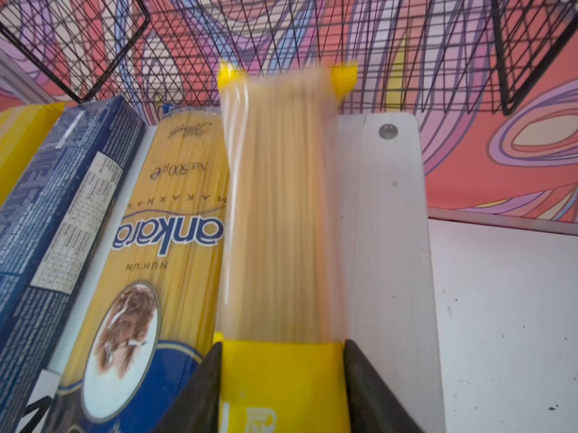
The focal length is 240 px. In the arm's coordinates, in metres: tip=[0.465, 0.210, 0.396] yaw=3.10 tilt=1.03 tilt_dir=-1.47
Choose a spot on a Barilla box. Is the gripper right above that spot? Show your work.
Barilla box: pixel (9, 295)
Where the gripper would land: (276, 354)
Offset right in the picture ≈ -0.154 m
Offset up in the picture ≈ 0.030 m
Picture right, in the arm's axes = (cos(yaw), sin(yaw)) = (cos(3.10), sin(3.10)) = (-0.999, 0.042)
Picture up, in the arm's axes = (-sin(yaw), cos(yaw)) = (-0.042, -0.999)
Move = offset right · picture right + offset up · picture up = -0.154 · (-0.999, 0.042) + 0.030 · (-0.042, -0.999) = (0.153, -0.036) m
New position = tip + move = (0.465, 0.210) + (0.153, -0.036) = (0.618, 0.174) m
Length of the move = √(0.153² + (-0.036)²) = 0.157 m
Lined up (within 0.02 m)? 0.157 ≥ 0.02, so no
